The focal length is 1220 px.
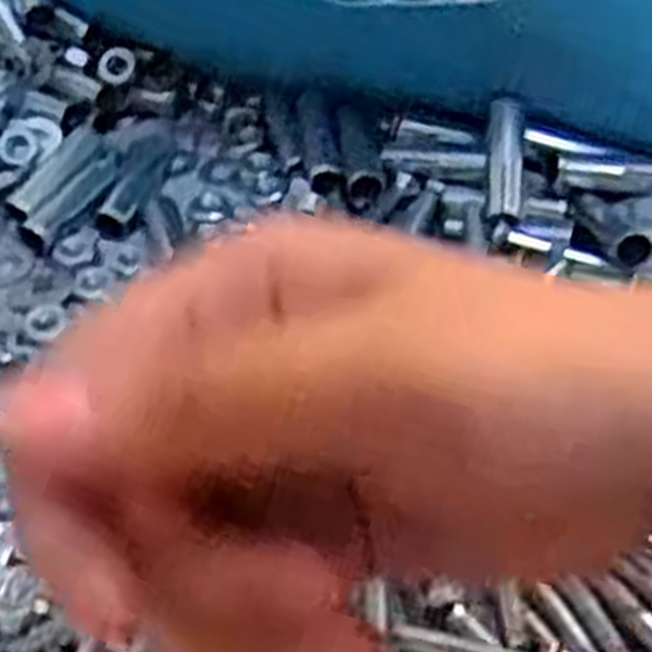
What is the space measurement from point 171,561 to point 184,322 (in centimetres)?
3.5

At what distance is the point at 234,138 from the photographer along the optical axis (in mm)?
420

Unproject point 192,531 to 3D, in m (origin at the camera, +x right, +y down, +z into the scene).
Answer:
(-0.018, 0.028, 0.173)

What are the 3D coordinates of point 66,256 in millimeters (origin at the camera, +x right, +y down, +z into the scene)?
(-80, -22, 382)

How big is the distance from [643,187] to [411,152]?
7.3 cm

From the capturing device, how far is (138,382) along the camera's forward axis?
0.565ft

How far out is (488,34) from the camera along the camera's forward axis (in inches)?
13.59

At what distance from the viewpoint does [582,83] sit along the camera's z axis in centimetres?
36.1

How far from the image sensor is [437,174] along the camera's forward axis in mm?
382

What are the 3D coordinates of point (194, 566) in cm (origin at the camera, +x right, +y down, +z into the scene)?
(-1.8, 3.3, 17.5)

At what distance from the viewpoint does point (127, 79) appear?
42.6 centimetres

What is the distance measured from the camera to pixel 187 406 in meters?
0.170

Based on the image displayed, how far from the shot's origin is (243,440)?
17.1 centimetres

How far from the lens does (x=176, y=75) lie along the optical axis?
432 millimetres
